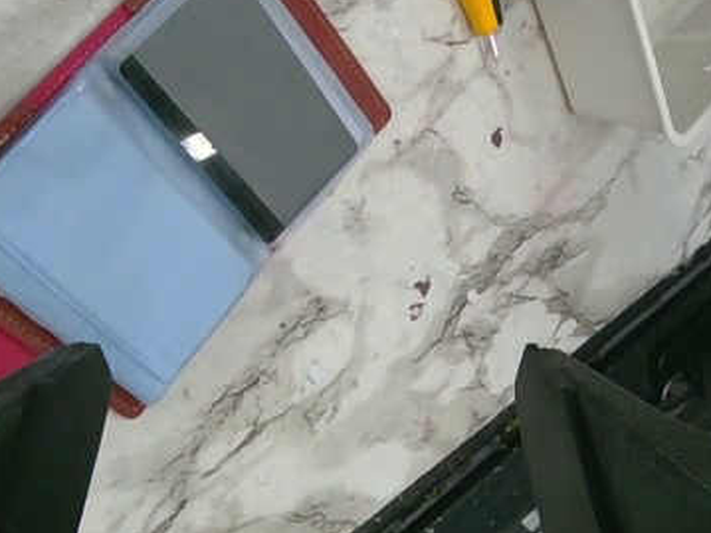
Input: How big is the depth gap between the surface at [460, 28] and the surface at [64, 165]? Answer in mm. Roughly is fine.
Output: 98
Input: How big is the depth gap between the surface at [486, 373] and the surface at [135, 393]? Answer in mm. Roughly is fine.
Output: 127
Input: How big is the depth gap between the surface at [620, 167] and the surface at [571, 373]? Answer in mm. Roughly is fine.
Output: 302
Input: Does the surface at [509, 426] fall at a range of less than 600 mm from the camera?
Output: yes
